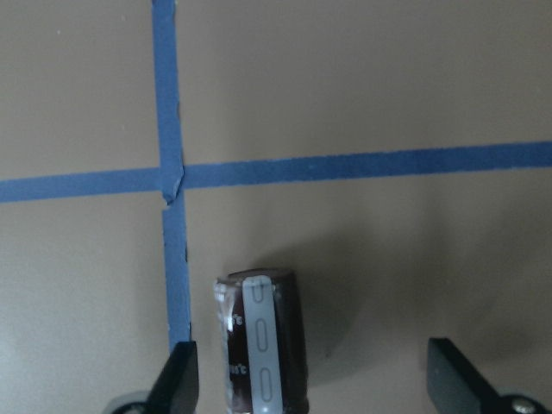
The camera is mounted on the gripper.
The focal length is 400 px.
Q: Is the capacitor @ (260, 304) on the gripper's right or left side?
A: The capacitor @ (260, 304) lies to the gripper's left.
